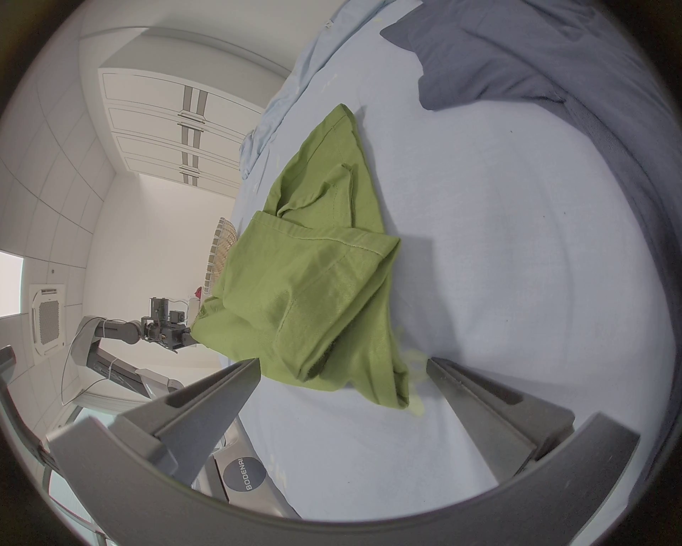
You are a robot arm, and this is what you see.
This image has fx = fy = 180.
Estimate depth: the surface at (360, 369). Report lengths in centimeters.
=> Close to 8.3 cm.
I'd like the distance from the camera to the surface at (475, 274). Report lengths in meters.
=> The depth is 0.061 m.
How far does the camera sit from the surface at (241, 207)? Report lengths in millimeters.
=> Maybe 713 mm.
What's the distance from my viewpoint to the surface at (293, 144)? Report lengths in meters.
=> 0.300 m.
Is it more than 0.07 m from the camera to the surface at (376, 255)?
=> Yes
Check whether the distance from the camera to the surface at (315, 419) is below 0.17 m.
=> Yes
